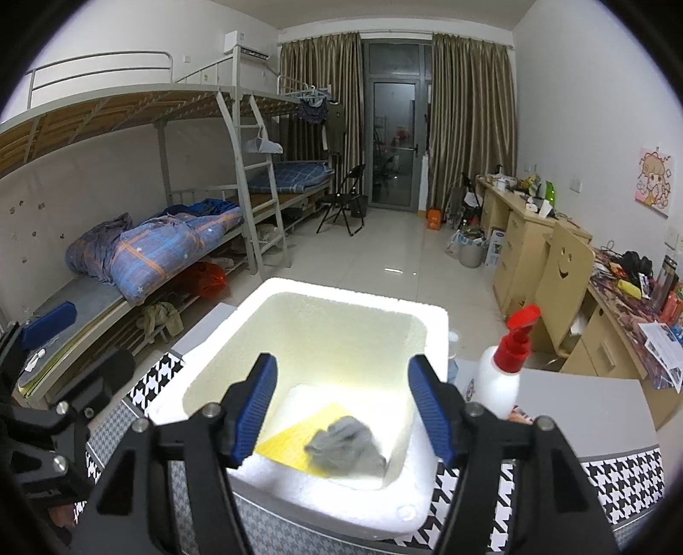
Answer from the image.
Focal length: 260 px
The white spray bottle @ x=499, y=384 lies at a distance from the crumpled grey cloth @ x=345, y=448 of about 14.4 centimetres.
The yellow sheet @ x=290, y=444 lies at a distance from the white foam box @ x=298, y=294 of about 15.4 centimetres.
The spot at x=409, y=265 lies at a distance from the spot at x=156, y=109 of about 244.8 centimetres.
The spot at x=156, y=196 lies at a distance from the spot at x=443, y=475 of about 266.4 centimetres.
